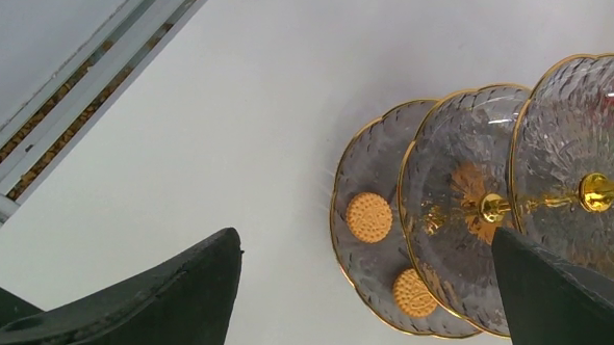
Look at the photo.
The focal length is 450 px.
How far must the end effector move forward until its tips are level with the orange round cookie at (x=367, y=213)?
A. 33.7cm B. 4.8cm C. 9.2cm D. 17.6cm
D
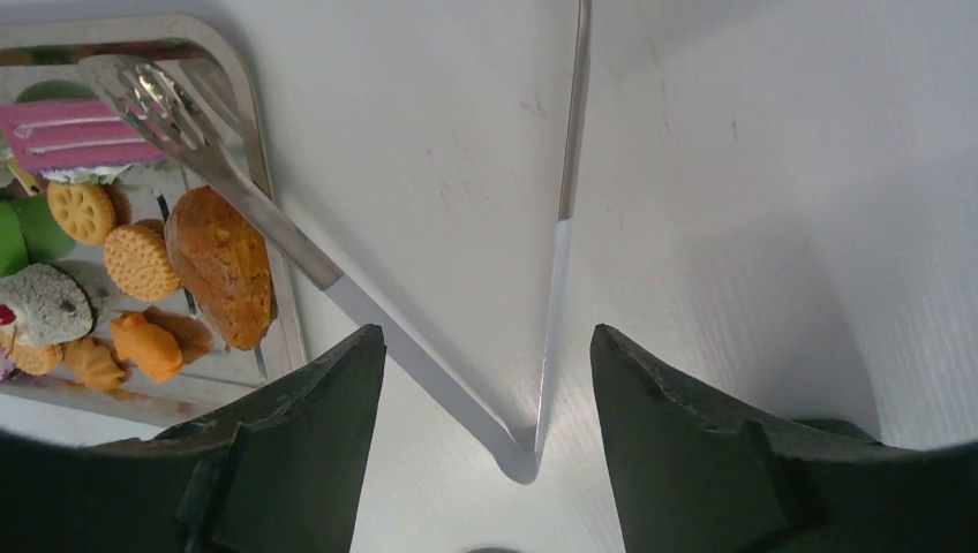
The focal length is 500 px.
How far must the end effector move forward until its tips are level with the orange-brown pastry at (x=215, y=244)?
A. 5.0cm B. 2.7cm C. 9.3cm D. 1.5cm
C
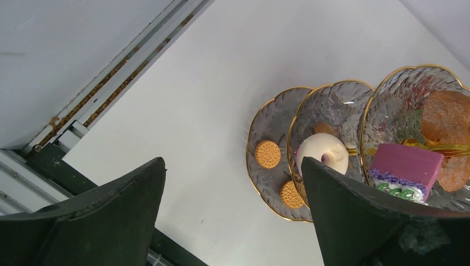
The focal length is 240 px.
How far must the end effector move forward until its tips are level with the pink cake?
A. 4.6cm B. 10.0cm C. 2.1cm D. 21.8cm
C
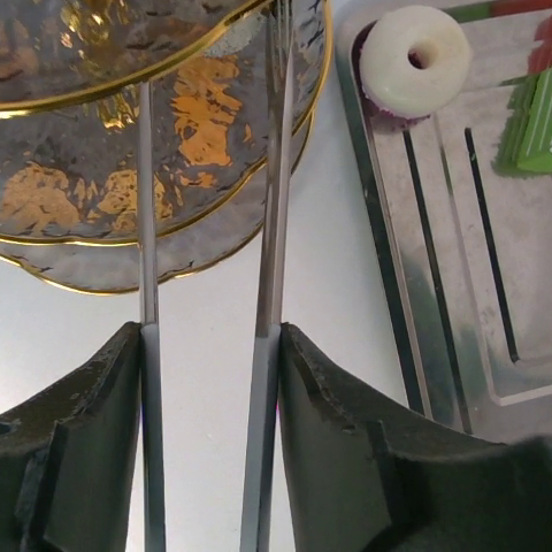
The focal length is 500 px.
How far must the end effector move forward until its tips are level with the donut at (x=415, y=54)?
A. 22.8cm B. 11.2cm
A
